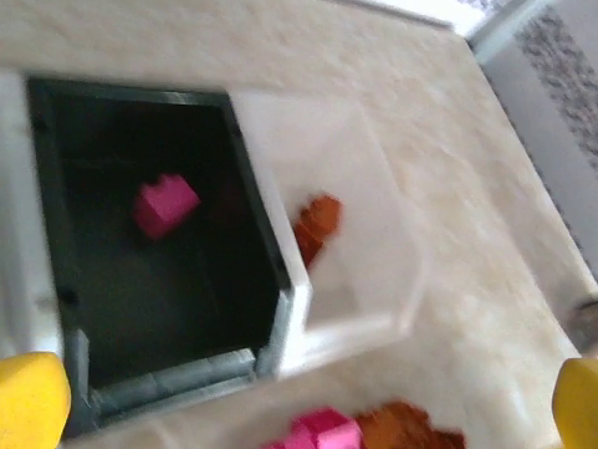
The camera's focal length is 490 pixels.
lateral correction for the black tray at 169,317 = left
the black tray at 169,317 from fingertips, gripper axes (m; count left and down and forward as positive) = +0.09, +0.13, +0.18
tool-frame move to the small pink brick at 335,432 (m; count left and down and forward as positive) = -0.02, +0.18, +0.14
